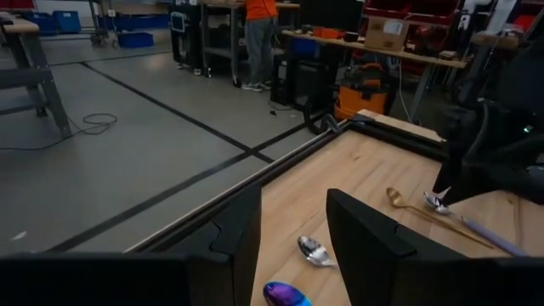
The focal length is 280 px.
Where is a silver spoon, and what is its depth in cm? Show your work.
Position in the image: (314, 251)
Edge pixels: (303, 236), (324, 266)
Span in the image = √((324 − 303)² + (266 − 236)²) = 37 px
True span ≈ 4.8 cm
Distance from the camera = focal length × true span / span in the image = 280 × 4.8 / 37 = 36.3 cm
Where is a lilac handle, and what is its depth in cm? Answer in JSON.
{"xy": [499, 241], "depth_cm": 43.5}
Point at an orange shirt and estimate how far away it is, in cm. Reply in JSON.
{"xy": [259, 13], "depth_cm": 312.5}
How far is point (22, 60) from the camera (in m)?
2.117
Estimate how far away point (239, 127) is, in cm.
267.3
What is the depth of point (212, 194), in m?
1.797
